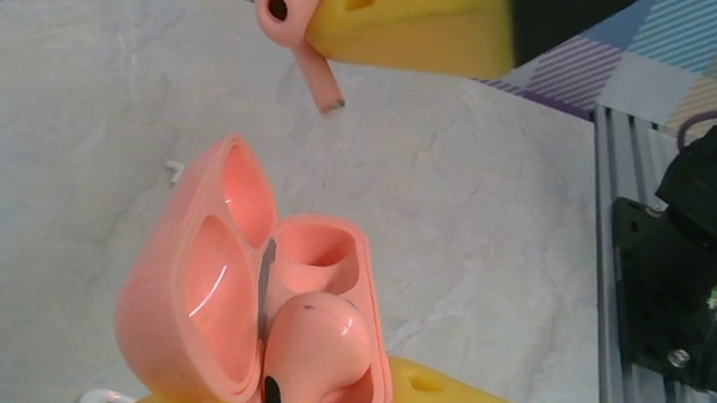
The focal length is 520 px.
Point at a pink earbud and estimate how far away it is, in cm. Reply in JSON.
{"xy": [319, 339], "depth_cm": 6.8}
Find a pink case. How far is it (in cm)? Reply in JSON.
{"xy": [206, 254], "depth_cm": 7.5}
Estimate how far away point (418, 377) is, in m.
0.08
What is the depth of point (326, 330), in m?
0.07
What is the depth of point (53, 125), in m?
0.46
